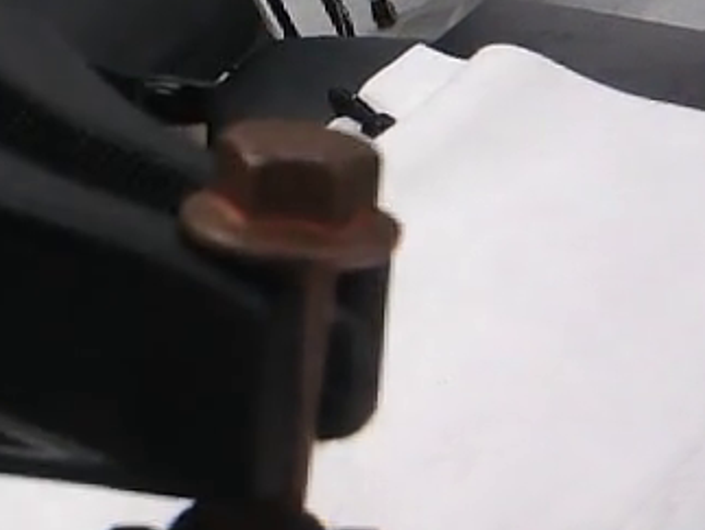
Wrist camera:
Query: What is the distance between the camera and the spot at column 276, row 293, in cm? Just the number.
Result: 9
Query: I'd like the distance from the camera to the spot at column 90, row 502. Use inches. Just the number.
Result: 23
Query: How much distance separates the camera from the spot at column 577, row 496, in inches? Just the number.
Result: 18
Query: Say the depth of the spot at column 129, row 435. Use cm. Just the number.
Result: 10
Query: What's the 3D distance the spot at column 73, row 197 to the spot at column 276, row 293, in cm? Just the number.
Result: 2
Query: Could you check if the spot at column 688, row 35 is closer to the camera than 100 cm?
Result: yes
